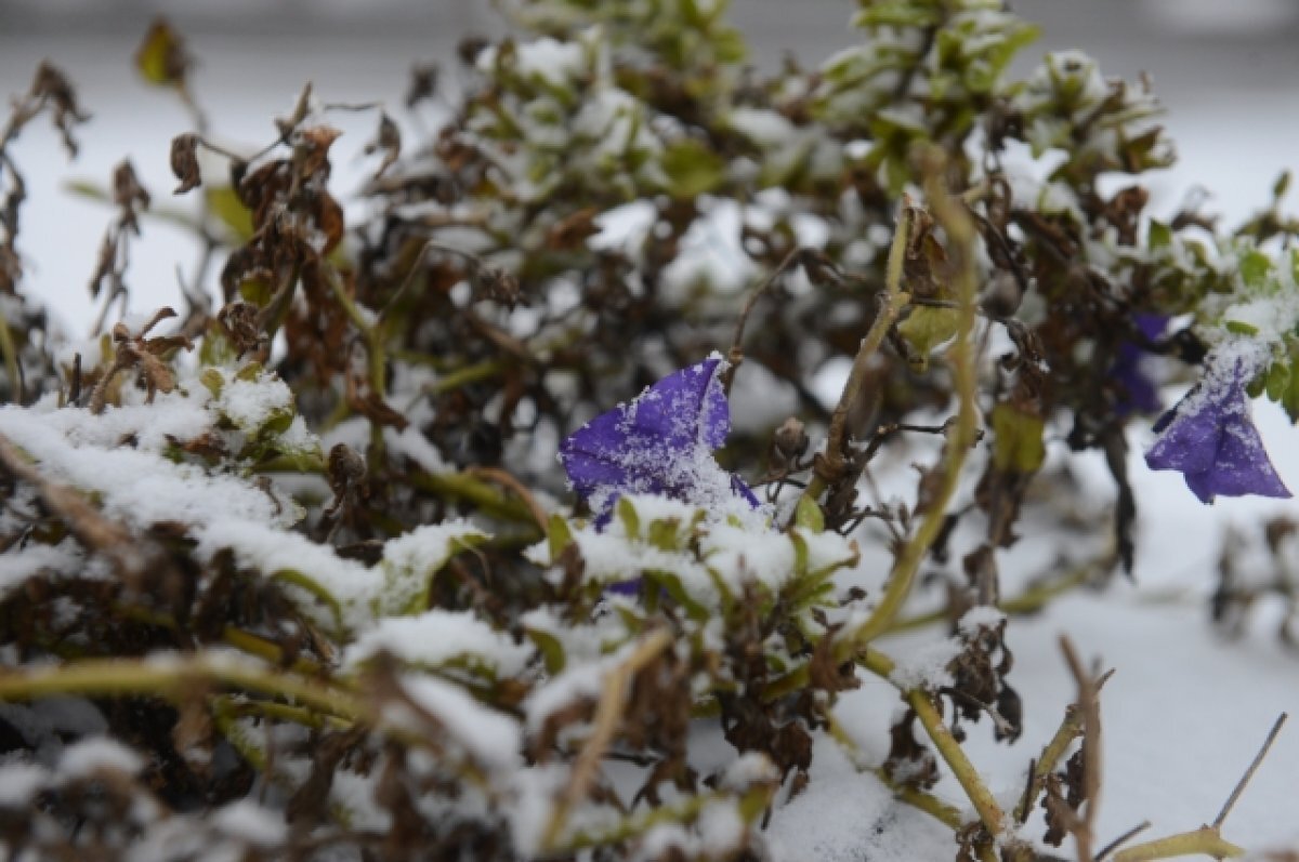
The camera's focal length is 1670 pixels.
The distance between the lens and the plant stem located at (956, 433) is 36.5 cm.
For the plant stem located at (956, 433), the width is 0.5 cm.
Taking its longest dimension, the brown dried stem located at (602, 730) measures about 4.9 cm.
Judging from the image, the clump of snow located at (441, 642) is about 3.9 cm long.
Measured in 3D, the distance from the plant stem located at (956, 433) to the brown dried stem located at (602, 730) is 10.2 cm.
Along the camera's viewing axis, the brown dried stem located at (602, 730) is 33.3 cm out.
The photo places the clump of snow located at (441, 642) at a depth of 37.2 cm.
